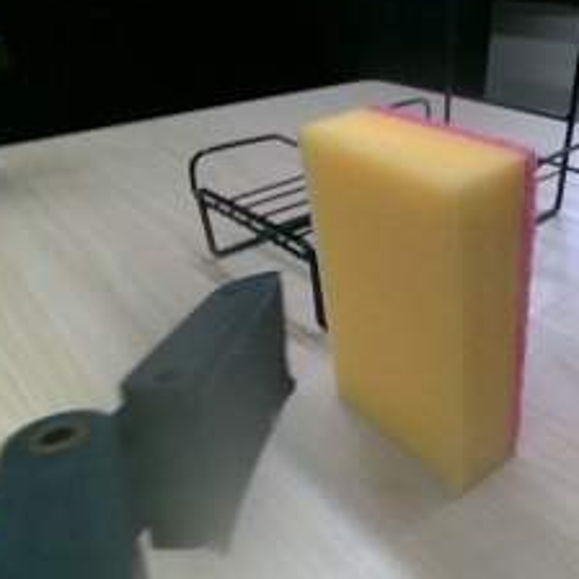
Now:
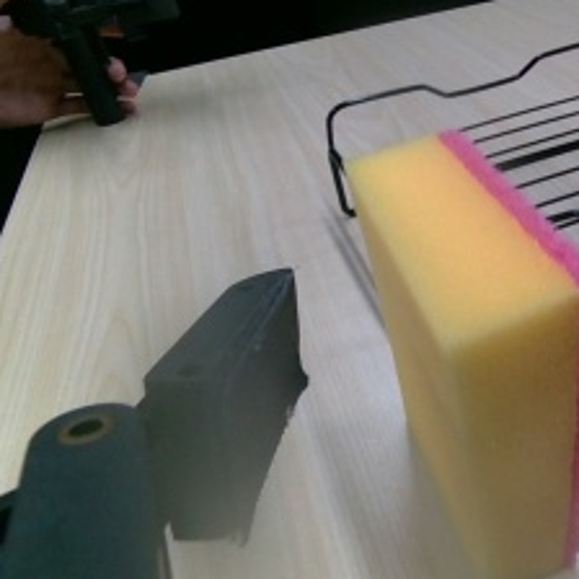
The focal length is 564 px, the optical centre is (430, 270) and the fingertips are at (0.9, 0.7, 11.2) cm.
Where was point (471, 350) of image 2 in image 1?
[467, 194]
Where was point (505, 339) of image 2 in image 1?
[485, 188]
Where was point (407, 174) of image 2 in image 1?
[361, 125]
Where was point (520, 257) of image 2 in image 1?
[476, 147]
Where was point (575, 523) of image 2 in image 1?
[516, 401]
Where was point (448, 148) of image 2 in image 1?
[382, 112]
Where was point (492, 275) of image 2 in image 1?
[463, 155]
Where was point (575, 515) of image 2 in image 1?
[516, 393]
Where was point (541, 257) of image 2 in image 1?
[489, 146]
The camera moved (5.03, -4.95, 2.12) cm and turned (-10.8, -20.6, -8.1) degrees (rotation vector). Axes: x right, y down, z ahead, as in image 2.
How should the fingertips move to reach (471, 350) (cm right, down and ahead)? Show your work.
Match in image 1: (467, 194)
Lens distortion: small
Corrected for the turn = (467, 194) rotated by (10.8, 20.6, 8.1) degrees = (713, 90)
Disparity in y = 90 - 350 = -260 px
Pixels from centre = 90 - 270 = -180 px
Depth = (focal length * move down - pixels from centre * move ahead) / disparity = (564 * (-4.95) - (-180) * 2.12) / (-260) = (-2791.8 - (-381.6)) / (-260) = -2410.2 / (-260) = 9.3 cm
Right of the camera = (x - centre x) * depth / focal length = (471 - 430) * 9.3 / 564 = 0.7 cm
Down from the camera = (y - centre y) * depth / focal length = (350 - 270) * 9.3 / 564 = 1.3 cm
Offset = (right, down, depth) - fingertips = (0.7, 1.3, 9.3) - (0.9, 0.7, 11.2) = (-0.2, 0.6, -1.9) cm
Between the fingers? yes
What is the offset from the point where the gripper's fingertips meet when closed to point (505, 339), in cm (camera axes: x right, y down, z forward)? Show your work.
Match in image 1: (485, 188)
Lens distortion: small
Corrected for the turn = (485, 188) rotated by (10.8, 20.6, 8.1) degrees = (738, 84)
Disparity in y = 84 - 339 = -255 px
Pixels from centre = 84 - 270 = -186 px
Depth = (focal length * move down - pixels from centre * move ahead) / disparity = (564 * (-4.95) - (-186) * 2.12) / (-255) = (-2791.8 - (-394.32)) / (-255) = -2397.48 / (-255) = 9.4 cm
Right of the camera = (x - centre x) * depth / focal length = (505 - 430) * 9.4 / 564 = 1.2 cm
Down from the camera = (y - centre y) * depth / focal length = (339 - 270) * 9.4 / 564 = 1.2 cm
Offset = (right, down, depth) - fingertips = (1.2, 1.2, 9.4) - (0.9, 0.7, 11.2) = (0.3, 0.5, -1.8) cm
Between the fingers? yes
